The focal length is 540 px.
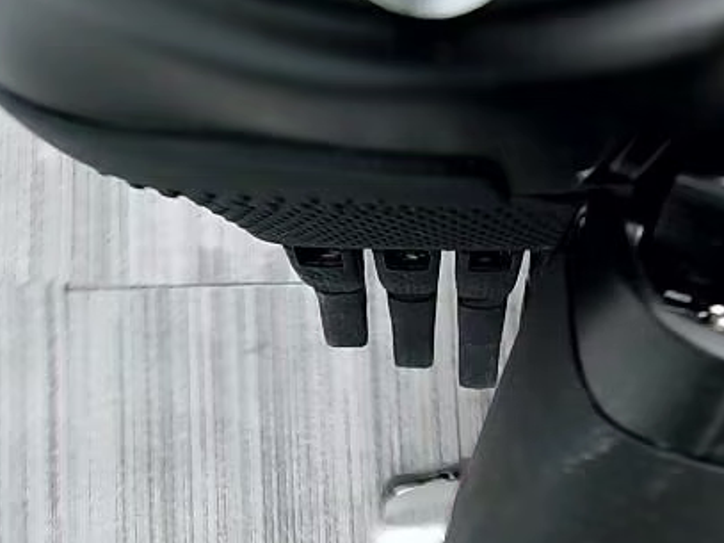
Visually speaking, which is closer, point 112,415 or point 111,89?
point 111,89

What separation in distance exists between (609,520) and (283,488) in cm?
60.5

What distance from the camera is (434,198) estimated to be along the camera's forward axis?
0.067 metres

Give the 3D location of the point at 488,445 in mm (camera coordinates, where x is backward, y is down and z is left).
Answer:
(-73, 25, -18)

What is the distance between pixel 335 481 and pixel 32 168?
0.506 m

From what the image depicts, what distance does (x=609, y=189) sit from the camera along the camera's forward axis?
59 millimetres

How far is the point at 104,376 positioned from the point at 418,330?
0.582 metres

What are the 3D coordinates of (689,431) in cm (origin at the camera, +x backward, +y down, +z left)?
(-4.8, 1.6, -3.3)

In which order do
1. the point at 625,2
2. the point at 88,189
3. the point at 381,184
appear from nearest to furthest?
the point at 625,2 < the point at 381,184 < the point at 88,189

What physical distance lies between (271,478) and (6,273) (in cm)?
37.7

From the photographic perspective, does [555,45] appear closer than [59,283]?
Yes

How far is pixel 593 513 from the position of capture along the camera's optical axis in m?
0.057

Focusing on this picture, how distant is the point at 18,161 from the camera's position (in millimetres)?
744

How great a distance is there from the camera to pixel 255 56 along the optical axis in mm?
53

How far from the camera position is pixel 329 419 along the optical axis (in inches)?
24.66

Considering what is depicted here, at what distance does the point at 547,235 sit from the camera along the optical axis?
73 millimetres

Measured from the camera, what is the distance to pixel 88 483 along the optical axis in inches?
24.62

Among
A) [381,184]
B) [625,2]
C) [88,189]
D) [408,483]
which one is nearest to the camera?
[625,2]

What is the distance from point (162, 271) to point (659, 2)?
696 mm

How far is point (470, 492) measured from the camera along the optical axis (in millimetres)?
75

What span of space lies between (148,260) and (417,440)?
0.374 meters

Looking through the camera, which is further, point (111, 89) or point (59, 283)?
point (59, 283)

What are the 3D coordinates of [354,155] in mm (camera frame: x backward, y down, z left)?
(-61, -12, 0)
